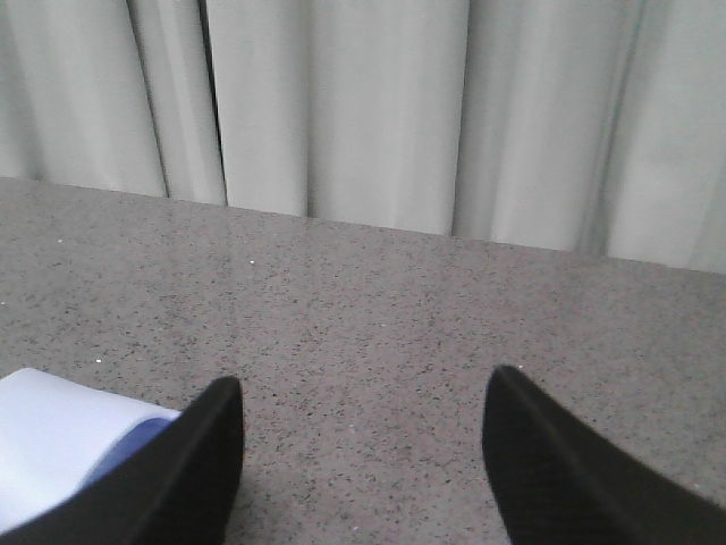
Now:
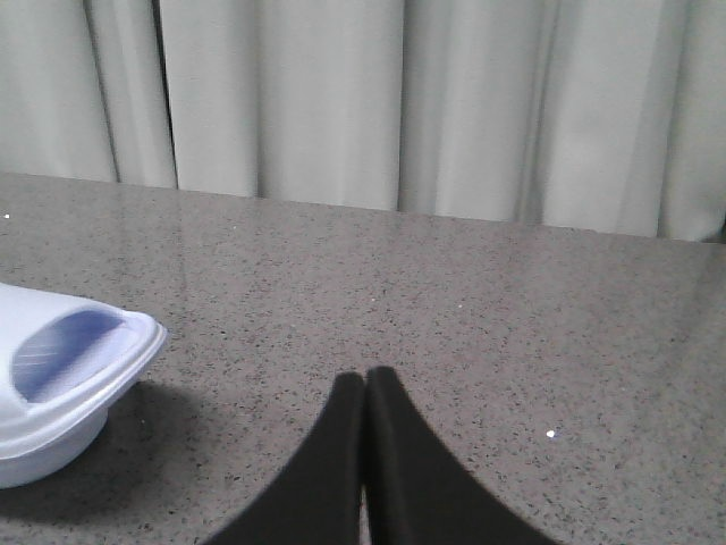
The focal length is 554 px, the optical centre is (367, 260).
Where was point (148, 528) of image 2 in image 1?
out of view
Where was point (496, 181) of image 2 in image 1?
[559, 208]
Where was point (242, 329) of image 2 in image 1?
[293, 392]
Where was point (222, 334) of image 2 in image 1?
[274, 397]
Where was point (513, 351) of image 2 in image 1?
hidden
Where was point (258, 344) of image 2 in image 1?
[310, 412]
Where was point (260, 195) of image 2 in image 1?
[310, 215]
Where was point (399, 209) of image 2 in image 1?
[454, 233]
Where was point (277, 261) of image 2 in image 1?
[328, 302]
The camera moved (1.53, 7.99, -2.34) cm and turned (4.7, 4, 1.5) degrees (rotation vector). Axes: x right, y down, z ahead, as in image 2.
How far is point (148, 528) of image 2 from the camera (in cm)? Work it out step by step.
Match in image 1: out of view, so can't triangulate
Depth ≈ 26.6 cm
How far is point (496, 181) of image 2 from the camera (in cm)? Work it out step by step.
Match in image 1: (559, 208)
Lens distortion: small
Without the rotation = (559, 208) rotated by (-4.7, -4, -1.5) degrees = (515, 250)
Disparity in y = 250 - 181 = 69 px
Pixels from centre = 250 - 260 = -10 px
Depth = (focal length × move down - pixels from centre × move ahead) / disparity = (554 × 7.99 - (-10) × (-2.34)) / 69 = (4426.46 - 23.4) / 69 = 4403.06 / 69 = 63.8 cm
